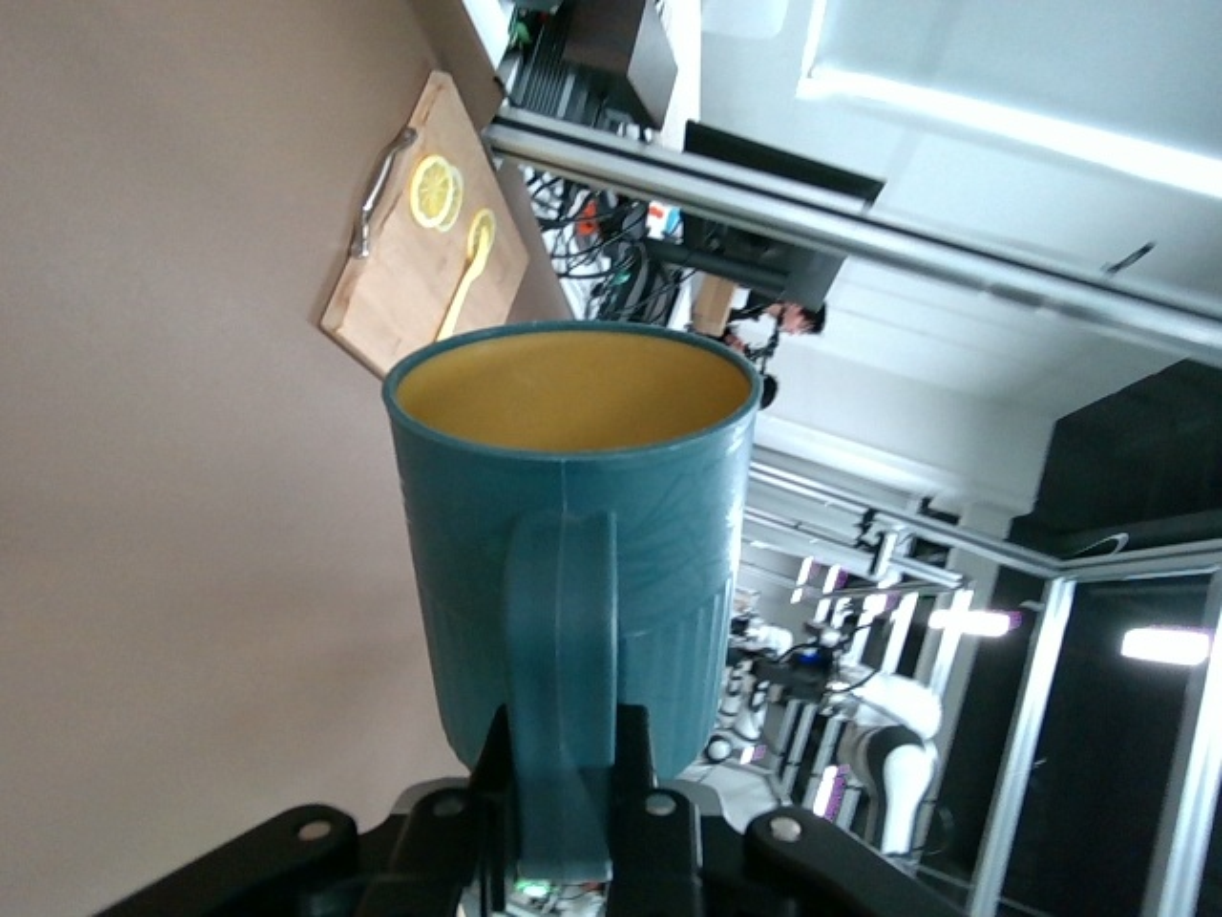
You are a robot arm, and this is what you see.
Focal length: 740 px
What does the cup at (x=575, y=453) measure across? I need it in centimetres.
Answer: 6.7
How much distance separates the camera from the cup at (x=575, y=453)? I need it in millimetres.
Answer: 129
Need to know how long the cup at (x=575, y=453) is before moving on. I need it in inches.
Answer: 5.0
